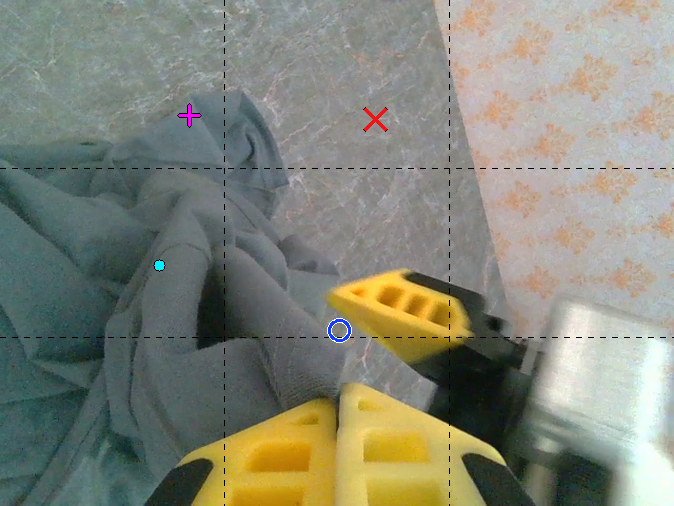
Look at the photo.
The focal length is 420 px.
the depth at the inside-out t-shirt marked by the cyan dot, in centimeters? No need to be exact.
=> 16 cm
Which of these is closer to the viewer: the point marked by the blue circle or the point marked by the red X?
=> the point marked by the blue circle
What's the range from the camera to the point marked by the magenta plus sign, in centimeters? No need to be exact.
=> 27 cm
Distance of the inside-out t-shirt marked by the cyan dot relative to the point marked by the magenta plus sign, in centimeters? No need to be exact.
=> 15 cm
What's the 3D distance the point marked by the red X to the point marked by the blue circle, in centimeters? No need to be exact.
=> 24 cm
